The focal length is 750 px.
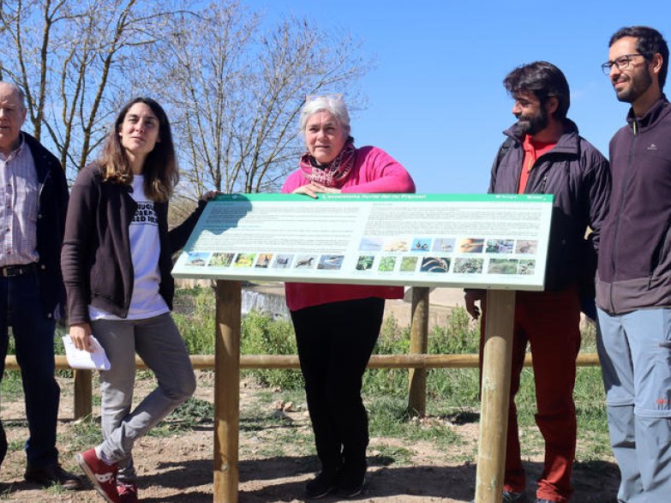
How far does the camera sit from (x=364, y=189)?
3.61 m

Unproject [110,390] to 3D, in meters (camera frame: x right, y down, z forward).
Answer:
(-1.05, 0.65, 3.51)

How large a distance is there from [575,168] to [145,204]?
1.97m

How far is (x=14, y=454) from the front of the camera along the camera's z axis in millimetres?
4455

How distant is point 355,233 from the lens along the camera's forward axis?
342cm

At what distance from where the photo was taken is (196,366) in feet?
16.6

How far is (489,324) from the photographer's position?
3.29 m

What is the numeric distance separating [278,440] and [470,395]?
187 centimetres

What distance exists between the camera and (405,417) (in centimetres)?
543

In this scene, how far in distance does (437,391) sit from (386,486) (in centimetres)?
230

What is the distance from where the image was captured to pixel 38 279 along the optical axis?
3.84 meters

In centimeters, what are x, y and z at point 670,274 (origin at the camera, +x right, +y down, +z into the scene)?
(130, 9, 292)

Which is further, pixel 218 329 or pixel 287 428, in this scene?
pixel 287 428

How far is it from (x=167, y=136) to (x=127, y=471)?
1649 millimetres

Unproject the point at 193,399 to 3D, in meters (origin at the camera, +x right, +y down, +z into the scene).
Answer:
(-1.09, 1.14, 5.79)

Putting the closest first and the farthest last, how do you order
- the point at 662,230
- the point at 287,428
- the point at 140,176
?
the point at 662,230 < the point at 140,176 < the point at 287,428

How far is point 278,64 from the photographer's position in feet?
77.4

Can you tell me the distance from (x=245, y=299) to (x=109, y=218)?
66.1 ft

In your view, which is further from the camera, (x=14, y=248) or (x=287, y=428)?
(x=287, y=428)

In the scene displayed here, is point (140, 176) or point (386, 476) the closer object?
point (140, 176)

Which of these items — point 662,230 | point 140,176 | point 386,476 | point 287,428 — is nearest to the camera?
point 662,230

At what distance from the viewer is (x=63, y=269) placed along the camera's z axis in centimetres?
337

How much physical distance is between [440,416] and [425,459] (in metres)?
0.99
